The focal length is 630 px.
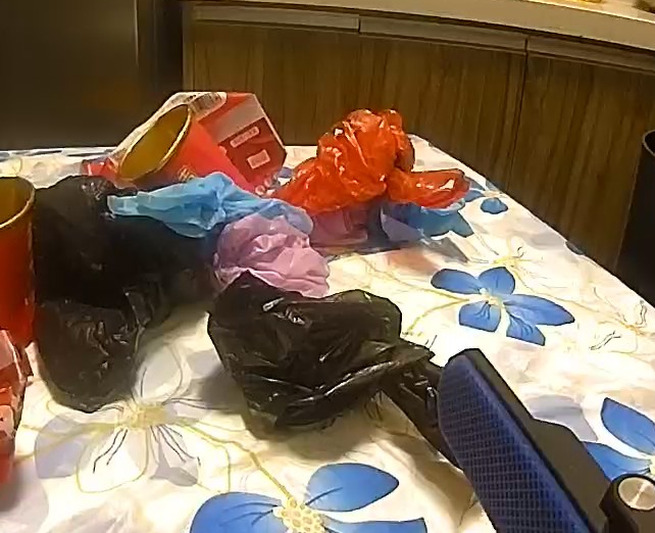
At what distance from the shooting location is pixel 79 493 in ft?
0.774

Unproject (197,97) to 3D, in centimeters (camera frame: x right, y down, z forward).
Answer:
(-9.8, -12.9, 46.3)

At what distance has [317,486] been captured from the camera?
0.273m

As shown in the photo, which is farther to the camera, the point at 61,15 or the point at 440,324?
the point at 61,15

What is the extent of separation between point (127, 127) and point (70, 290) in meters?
0.764

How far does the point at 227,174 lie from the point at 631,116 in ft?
2.981

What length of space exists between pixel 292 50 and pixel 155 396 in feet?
2.840

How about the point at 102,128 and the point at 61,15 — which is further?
the point at 102,128

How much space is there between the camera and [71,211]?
306 millimetres

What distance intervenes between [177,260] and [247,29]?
0.820 metres

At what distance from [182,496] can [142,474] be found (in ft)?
0.070

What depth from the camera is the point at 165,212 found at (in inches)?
12.15

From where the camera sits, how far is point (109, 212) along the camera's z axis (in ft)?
0.965

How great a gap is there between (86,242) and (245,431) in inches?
4.99

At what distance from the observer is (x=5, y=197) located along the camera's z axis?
311 millimetres

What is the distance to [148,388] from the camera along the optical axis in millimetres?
306

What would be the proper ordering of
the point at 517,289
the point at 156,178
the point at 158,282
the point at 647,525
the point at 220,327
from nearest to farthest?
the point at 647,525, the point at 220,327, the point at 158,282, the point at 156,178, the point at 517,289

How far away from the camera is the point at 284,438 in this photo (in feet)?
0.964

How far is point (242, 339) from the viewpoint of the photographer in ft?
0.949

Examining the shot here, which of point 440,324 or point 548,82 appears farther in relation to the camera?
point 548,82

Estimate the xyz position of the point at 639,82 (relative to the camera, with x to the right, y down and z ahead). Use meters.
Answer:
(0.576, -0.299, 1.000)

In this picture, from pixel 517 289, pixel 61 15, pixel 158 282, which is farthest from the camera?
pixel 61 15

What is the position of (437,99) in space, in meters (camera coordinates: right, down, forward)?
(0.198, -0.281, 1.061)
